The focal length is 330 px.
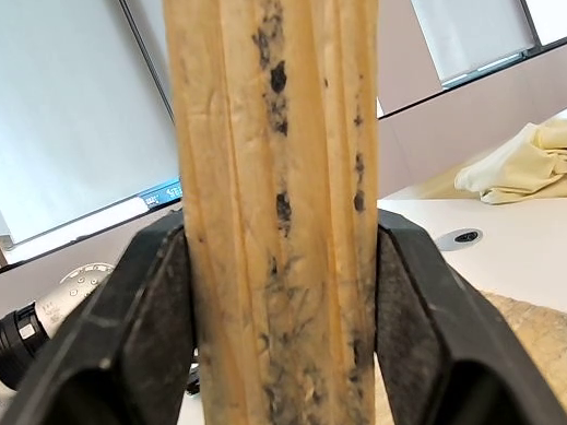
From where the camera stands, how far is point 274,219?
0.066m

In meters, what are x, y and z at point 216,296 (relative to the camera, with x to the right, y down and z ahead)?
(-0.014, 0.018, 0.070)

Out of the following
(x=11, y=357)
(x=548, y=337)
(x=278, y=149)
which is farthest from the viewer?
(x=11, y=357)

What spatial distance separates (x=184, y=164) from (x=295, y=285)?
0.034 metres

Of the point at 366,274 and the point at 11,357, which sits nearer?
the point at 366,274

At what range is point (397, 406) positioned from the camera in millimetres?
64

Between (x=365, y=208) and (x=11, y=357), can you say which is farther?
(x=11, y=357)

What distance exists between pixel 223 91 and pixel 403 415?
0.229ft

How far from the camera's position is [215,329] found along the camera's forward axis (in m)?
0.072

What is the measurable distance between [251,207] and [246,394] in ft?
0.137

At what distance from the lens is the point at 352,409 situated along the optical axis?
0.075m

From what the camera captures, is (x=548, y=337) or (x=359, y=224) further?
(x=548, y=337)

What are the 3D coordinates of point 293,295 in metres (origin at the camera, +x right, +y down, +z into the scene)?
(0.002, 0.017, 0.070)

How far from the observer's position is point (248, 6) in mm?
62

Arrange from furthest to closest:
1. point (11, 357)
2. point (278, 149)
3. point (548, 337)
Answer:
point (11, 357) → point (548, 337) → point (278, 149)

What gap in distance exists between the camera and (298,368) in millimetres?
73

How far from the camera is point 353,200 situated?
67 millimetres

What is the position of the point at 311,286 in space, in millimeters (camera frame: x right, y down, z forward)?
(6, 15, 69)

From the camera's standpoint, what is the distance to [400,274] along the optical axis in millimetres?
62

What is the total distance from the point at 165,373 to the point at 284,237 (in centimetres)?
3.3

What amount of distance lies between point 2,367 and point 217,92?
320 millimetres

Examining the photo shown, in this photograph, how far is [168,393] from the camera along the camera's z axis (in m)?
0.063
